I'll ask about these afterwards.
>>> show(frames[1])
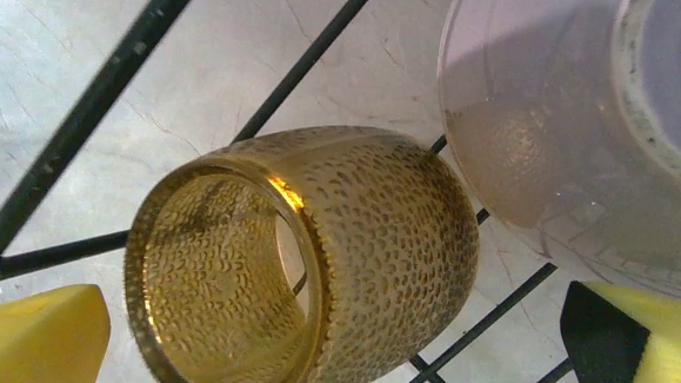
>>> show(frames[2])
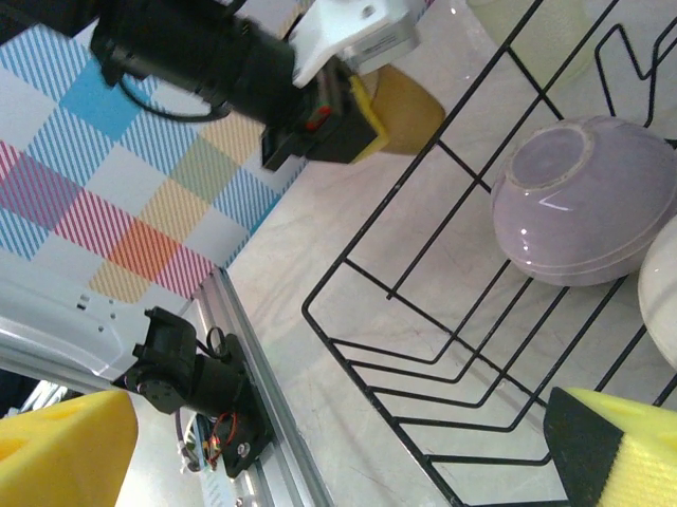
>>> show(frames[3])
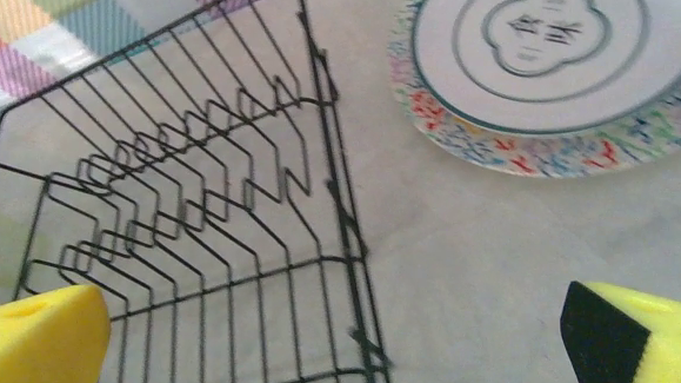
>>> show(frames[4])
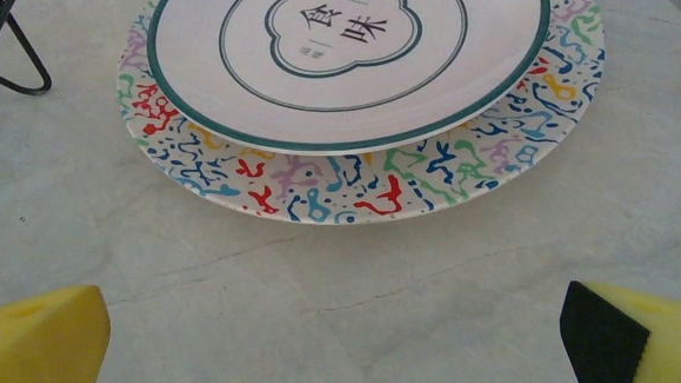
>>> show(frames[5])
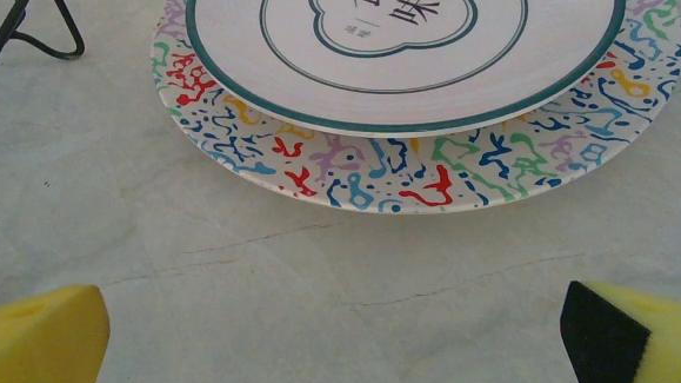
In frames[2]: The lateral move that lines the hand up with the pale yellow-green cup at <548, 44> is 18.6 cm right.
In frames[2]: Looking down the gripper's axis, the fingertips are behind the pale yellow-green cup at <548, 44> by 34.1 cm.
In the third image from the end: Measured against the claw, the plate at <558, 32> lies right.
